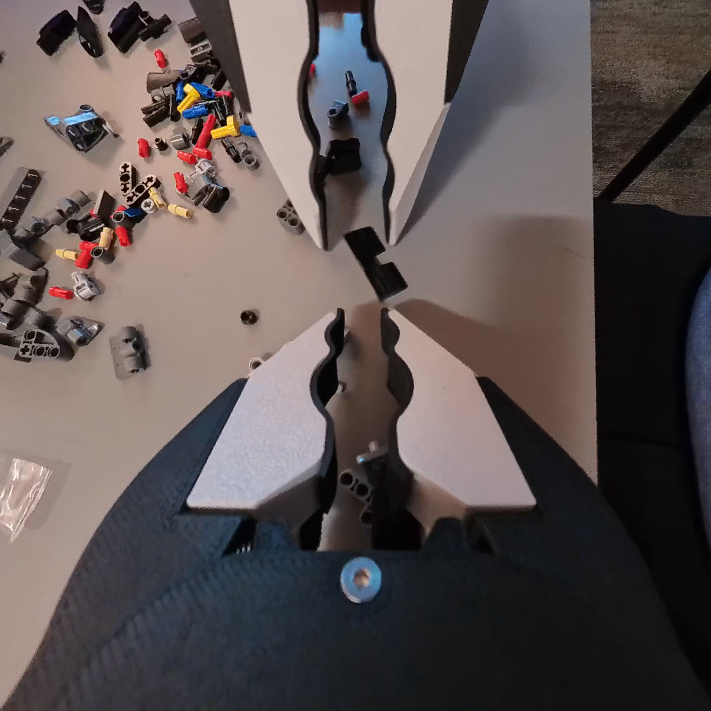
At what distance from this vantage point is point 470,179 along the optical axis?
0.589 feet

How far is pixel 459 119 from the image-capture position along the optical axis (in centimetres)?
18.8

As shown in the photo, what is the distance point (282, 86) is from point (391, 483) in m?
0.137

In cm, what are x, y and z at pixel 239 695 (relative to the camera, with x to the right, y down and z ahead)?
(-1.3, 4.0, 4.1)

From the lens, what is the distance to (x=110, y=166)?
0.207m

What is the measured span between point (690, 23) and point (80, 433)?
6.210 feet

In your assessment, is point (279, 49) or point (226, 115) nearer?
point (279, 49)

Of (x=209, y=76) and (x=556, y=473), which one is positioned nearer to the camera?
(x=556, y=473)

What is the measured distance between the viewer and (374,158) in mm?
189

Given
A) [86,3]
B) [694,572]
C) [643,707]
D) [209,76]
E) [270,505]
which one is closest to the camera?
[643,707]

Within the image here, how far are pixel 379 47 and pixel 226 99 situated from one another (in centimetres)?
13.7

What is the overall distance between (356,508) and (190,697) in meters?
0.116

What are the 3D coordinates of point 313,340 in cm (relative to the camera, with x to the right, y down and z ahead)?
(-1.4, -0.5, 11.1)

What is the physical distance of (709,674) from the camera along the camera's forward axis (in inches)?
6.96

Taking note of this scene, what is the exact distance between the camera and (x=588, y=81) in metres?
0.184

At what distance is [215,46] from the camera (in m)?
0.111

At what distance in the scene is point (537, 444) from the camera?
0.243 ft

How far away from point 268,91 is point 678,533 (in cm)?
30.3

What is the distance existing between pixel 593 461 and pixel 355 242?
0.153 meters

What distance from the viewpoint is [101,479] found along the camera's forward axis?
166 millimetres

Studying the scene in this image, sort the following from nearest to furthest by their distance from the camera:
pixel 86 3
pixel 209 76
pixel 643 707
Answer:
pixel 643 707, pixel 209 76, pixel 86 3

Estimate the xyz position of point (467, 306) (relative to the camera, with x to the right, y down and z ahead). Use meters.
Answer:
(0.056, -0.025, 0.165)

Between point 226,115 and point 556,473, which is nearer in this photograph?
point 556,473
